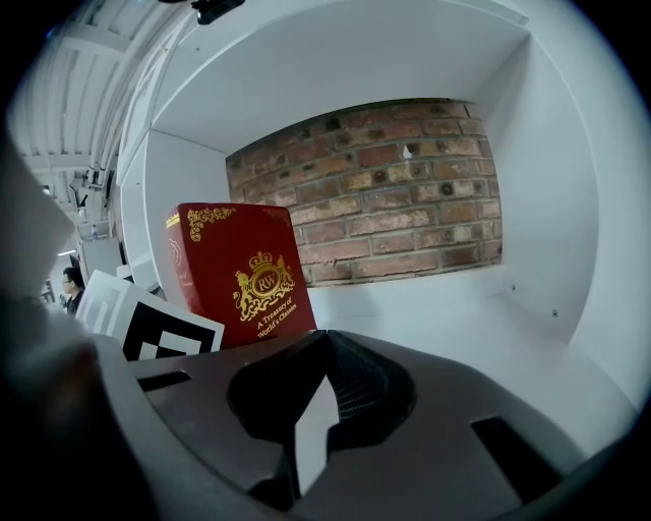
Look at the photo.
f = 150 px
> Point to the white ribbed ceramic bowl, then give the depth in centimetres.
Not in the image
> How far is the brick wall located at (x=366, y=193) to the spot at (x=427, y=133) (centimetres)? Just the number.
24.5
